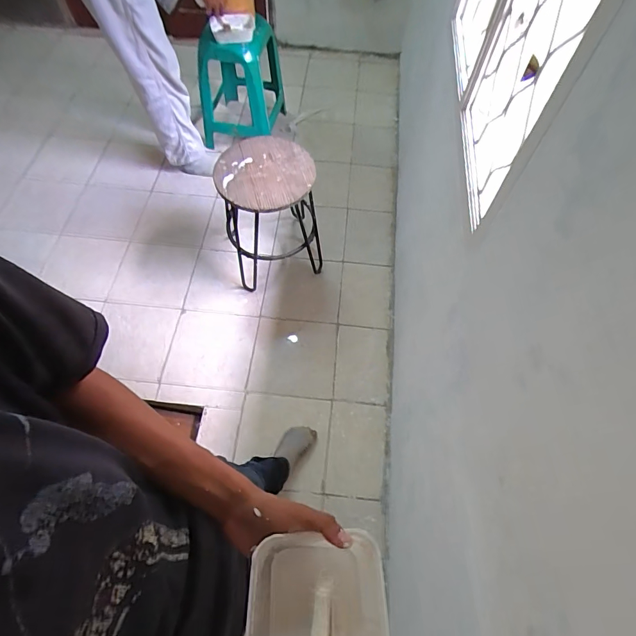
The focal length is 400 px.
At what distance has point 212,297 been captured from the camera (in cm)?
157.7

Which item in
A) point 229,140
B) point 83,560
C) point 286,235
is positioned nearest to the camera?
point 83,560

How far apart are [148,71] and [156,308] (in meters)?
0.901

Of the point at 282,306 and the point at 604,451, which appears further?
the point at 282,306

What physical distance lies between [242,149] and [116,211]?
763 mm

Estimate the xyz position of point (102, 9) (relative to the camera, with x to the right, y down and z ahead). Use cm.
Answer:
(-71.9, -102.9, 134.9)

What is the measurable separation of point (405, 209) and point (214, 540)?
157.4 centimetres

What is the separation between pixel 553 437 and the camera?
549 mm

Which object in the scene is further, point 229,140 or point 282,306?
point 229,140

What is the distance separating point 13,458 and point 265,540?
22.7 centimetres

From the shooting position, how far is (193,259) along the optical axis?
168.5 centimetres

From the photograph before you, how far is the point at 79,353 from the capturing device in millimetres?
371

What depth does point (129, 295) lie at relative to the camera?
169.0 cm

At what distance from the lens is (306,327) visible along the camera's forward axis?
5.010 ft

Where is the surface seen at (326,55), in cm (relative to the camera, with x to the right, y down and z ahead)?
(4.5, -147.3, 227.1)

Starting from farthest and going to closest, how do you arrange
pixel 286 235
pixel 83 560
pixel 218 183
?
pixel 286 235 > pixel 218 183 > pixel 83 560

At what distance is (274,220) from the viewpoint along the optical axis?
5.784 ft

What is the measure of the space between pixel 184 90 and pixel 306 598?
177.7 centimetres

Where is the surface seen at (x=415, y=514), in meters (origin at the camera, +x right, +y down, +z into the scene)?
(0.234, 0.473, 0.974)

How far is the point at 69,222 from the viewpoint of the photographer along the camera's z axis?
1819 mm

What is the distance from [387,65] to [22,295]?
103.56 inches

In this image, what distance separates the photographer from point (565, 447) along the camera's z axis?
1.776 feet
